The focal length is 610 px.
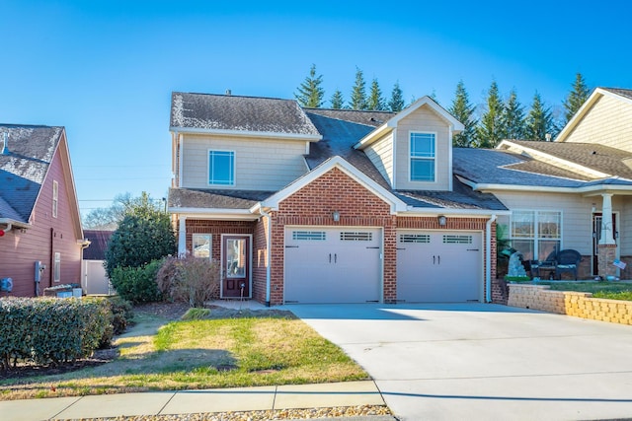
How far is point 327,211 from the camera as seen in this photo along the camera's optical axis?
52.8ft

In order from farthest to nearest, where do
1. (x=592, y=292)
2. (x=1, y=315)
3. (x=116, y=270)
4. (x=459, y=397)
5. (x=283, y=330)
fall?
1. (x=116, y=270)
2. (x=592, y=292)
3. (x=283, y=330)
4. (x=1, y=315)
5. (x=459, y=397)

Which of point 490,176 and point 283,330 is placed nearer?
point 283,330

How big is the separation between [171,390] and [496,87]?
43.8 metres

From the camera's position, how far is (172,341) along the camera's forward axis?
412 inches

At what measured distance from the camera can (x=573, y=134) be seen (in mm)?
26672

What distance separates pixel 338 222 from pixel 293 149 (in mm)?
4992

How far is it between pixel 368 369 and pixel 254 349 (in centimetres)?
209

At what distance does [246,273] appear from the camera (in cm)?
1897

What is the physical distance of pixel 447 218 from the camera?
1728cm

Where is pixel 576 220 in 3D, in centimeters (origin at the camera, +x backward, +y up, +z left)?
(-1931, -31, -830)

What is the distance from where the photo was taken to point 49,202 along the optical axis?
73.3 ft

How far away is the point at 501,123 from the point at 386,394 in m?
41.5

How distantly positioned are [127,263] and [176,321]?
24.2ft

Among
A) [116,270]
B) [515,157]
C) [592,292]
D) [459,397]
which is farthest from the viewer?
[515,157]

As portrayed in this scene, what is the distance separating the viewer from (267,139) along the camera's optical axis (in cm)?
2005

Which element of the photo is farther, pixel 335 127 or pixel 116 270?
pixel 335 127

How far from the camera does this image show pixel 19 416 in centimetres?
624

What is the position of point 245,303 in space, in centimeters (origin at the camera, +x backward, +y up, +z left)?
(-1702, -261, 198)

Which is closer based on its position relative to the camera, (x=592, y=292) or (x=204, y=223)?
(x=592, y=292)

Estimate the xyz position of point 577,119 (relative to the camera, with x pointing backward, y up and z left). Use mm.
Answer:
(-26219, 3934, -11309)

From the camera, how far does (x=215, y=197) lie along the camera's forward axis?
60.4ft

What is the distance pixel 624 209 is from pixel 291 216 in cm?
1124
